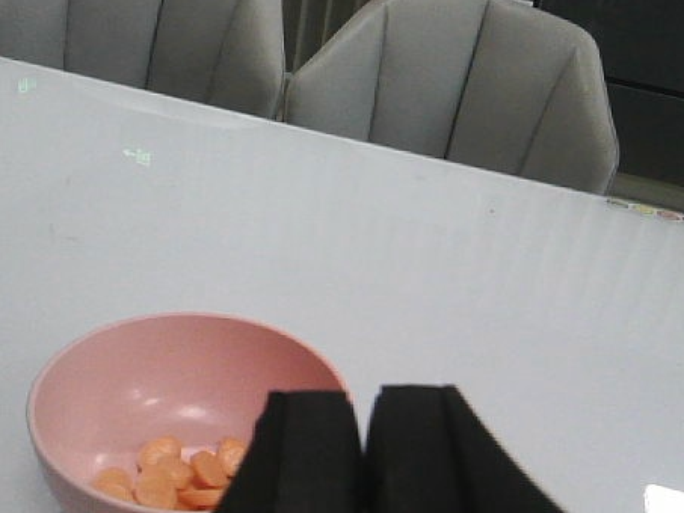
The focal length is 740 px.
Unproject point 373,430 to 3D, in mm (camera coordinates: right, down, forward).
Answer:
(4, 25, 106)

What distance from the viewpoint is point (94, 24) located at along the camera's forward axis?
117.9 centimetres

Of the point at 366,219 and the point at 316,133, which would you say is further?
the point at 316,133

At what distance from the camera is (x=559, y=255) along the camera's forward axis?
26.49 inches

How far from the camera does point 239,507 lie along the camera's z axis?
86 millimetres

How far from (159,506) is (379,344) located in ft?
0.668

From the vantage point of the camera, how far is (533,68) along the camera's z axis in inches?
42.36

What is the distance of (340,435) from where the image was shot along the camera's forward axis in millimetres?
100

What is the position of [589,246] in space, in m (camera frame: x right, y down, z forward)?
(0.235, -0.009, 0.707)

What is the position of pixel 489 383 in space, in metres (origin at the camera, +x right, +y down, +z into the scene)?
(0.094, 0.081, 0.472)

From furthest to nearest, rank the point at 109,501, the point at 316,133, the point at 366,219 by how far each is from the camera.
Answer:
the point at 316,133 > the point at 366,219 > the point at 109,501

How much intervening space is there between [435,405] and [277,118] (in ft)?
3.330

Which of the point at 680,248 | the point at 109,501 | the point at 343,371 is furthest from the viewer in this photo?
the point at 680,248

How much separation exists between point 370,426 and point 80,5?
1.215 metres

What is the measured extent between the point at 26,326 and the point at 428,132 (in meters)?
0.803

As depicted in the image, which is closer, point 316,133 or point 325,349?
point 325,349

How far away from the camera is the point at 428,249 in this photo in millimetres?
638

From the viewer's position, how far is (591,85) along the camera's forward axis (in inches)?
40.33

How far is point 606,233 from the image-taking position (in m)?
0.747

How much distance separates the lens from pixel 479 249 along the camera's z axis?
65.6 centimetres

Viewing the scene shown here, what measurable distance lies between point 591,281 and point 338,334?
0.261 metres

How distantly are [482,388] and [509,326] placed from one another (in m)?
0.088

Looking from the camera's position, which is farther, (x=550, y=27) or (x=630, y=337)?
(x=550, y=27)
